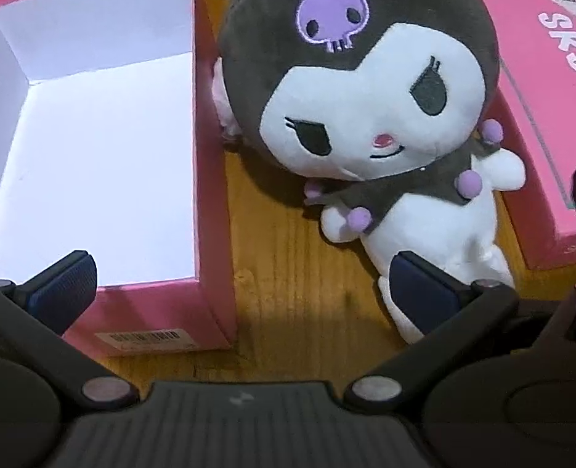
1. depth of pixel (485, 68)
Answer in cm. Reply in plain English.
19.1 cm, roughly.
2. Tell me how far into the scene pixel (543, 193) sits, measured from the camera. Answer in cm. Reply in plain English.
25.4 cm or so.
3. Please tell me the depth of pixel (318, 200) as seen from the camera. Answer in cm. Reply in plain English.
27.1 cm.
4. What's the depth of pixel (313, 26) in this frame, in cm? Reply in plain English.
The camera is 19.2 cm from pixel (313, 26).
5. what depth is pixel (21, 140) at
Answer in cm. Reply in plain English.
That's 35.7 cm.
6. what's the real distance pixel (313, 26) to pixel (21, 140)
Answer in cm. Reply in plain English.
Roughly 30.2 cm in a straight line.
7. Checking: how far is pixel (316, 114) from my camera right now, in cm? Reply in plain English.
That's 20.3 cm.
